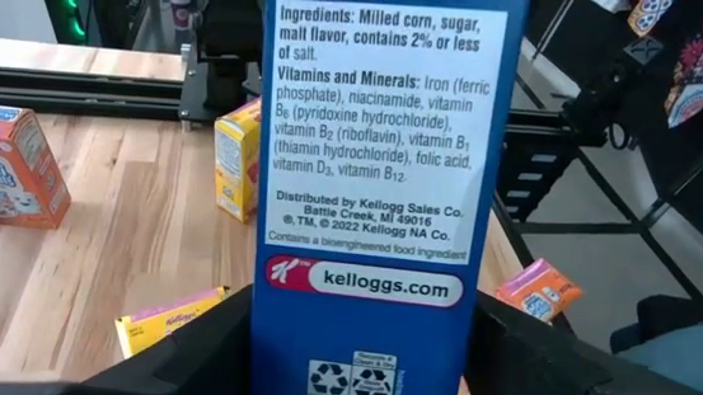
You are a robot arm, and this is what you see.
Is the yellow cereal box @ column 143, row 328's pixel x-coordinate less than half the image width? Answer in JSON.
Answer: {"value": "yes"}
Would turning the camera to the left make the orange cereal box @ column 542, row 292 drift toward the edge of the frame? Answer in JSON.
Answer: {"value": "yes"}
